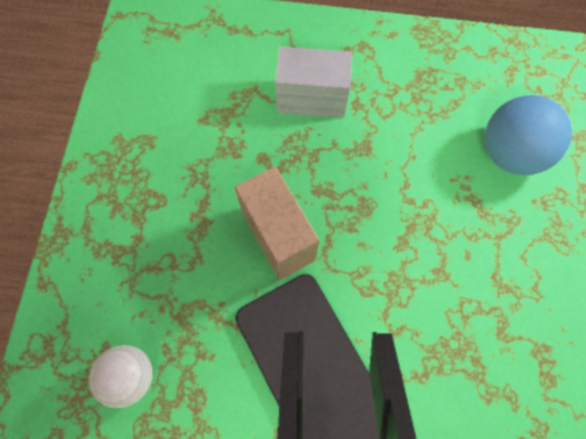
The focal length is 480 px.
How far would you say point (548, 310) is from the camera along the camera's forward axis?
0.385 m

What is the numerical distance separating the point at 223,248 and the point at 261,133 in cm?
11.1

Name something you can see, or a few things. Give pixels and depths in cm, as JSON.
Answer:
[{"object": "ball", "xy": [120, 377], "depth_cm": 33.0}, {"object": "box", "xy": [278, 223], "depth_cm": 34.1}, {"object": "block", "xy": [313, 82], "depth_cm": 39.6}, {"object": "phone", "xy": [328, 379], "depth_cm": 36.1}]

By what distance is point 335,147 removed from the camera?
0.431 metres

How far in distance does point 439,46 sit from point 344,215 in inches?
7.89

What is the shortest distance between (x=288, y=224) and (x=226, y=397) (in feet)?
0.464

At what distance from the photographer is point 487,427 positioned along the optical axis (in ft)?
1.174

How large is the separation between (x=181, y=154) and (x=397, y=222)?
199mm

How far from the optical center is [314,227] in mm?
407

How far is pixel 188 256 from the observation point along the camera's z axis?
39.9cm

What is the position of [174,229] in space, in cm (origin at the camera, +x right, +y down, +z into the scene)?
(-9.9, 0.8, 40.7)

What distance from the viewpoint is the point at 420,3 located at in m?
1.295

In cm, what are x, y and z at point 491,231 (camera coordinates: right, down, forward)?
(17.0, 1.0, 40.6)

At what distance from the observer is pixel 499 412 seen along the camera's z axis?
0.361 metres

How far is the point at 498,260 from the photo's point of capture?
1.306 ft
